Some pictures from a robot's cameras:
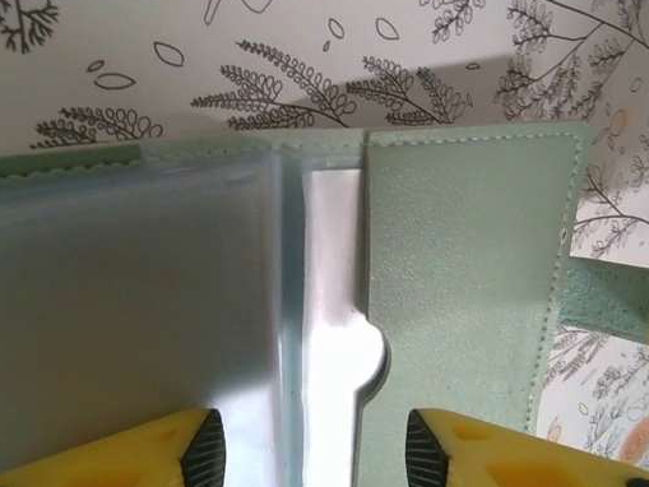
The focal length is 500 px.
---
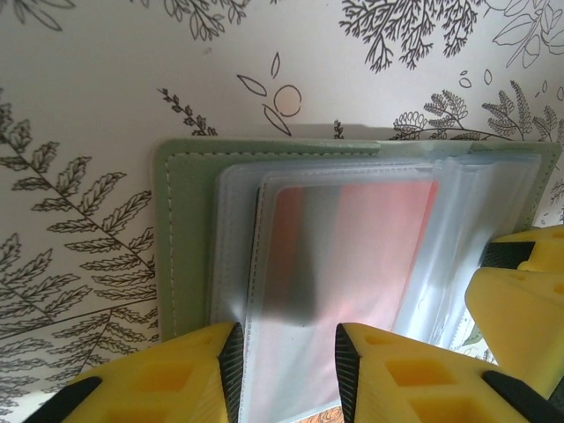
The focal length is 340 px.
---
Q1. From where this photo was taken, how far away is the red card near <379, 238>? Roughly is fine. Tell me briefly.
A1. The red card near <379, 238> sits about 0.11m away.

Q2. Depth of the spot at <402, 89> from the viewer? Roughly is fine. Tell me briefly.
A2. About 0.09m.

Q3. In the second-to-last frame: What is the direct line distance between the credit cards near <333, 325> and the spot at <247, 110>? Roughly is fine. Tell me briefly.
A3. 0.05m or so.

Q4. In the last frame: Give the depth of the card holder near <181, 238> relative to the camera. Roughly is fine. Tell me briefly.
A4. Roughly 0.08m.

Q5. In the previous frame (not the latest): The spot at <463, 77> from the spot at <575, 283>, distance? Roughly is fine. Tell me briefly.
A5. Just about 0.06m.

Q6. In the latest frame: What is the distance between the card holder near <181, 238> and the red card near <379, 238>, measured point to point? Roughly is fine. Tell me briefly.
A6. Around 0.06m.

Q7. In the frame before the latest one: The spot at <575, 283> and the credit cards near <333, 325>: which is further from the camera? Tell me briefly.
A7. My answer is the spot at <575, 283>.

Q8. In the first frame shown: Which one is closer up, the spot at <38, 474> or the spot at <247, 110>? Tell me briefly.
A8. Should be the spot at <38, 474>.

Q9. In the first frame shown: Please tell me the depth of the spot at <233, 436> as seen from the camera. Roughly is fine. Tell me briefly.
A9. It's 0.10m away.

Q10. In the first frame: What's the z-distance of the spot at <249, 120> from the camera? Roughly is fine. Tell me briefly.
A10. Depth: 0.09m.

